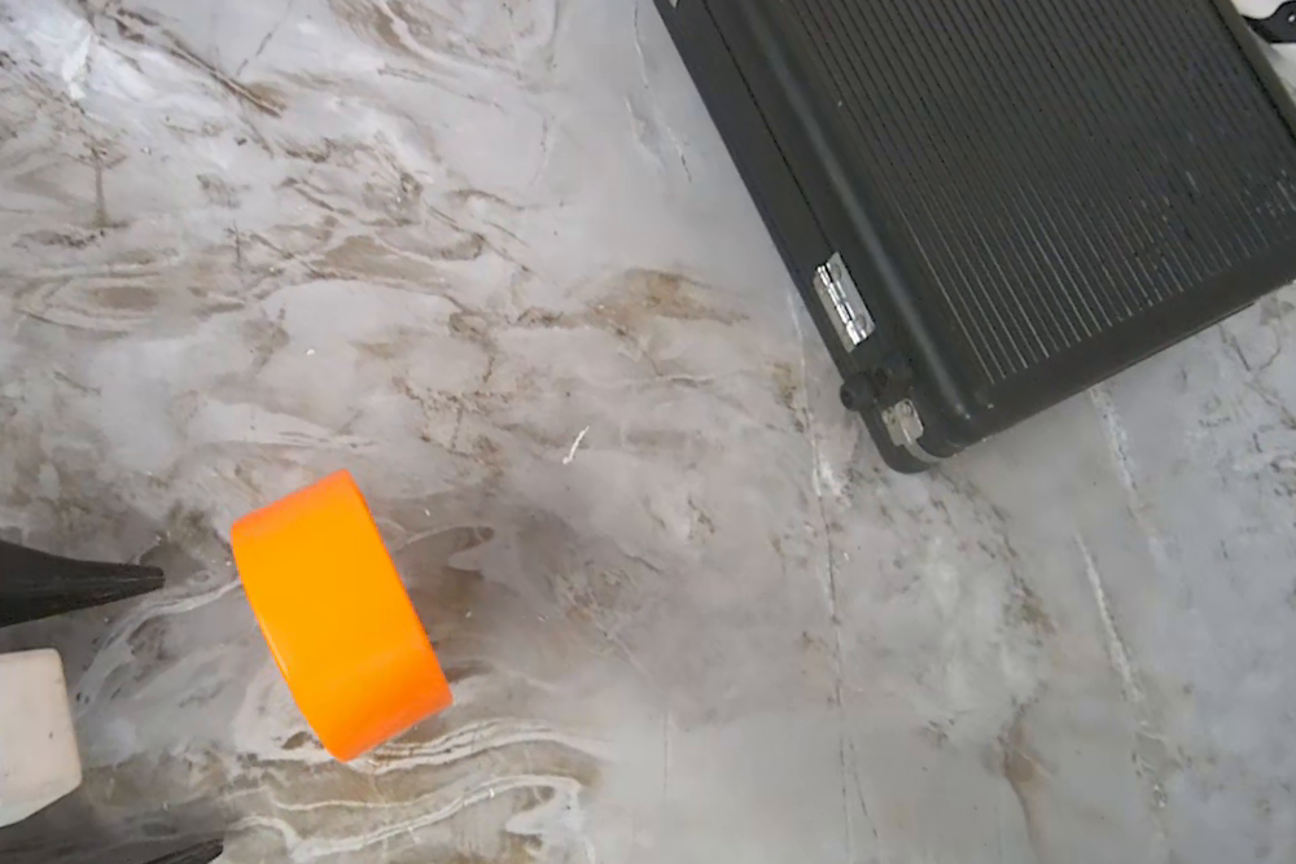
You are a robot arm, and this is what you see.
Question: Is the breadth of the orange half-round smaller than 4.7 centimetres? Write 1 for yes and 0 for no.
Answer: 1

